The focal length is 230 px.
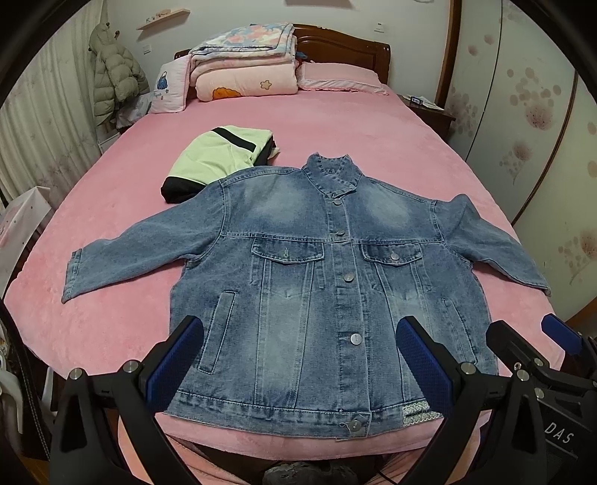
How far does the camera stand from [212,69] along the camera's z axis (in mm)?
987

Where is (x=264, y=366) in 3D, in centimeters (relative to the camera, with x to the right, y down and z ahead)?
(-4.6, 15.2, 28.3)

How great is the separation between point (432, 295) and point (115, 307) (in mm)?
595

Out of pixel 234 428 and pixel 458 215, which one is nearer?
pixel 234 428

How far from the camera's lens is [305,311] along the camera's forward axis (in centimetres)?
33.3

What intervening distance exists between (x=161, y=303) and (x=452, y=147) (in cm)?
224.8

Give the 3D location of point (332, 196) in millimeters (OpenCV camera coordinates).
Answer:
(80, -135, 524)

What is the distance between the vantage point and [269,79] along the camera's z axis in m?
1.056

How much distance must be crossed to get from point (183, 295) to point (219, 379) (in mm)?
145

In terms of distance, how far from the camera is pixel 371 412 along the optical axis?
0.238m

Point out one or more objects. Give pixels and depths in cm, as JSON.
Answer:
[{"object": "pink bed", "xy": [373, 127], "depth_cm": 83.6}, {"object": "folded green-and-black garment", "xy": [216, 157], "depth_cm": 56.9}, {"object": "denim jacket", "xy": [299, 269], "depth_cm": 39.3}]

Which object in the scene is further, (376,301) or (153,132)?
(153,132)

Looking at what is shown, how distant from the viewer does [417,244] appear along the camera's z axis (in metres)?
0.429

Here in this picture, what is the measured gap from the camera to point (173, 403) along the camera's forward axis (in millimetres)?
241

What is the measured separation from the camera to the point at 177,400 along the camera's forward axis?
24.3 cm

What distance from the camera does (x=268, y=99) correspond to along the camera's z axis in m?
1.082

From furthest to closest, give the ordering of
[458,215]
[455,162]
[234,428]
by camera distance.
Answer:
[455,162] > [458,215] > [234,428]

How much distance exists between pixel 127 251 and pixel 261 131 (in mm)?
495
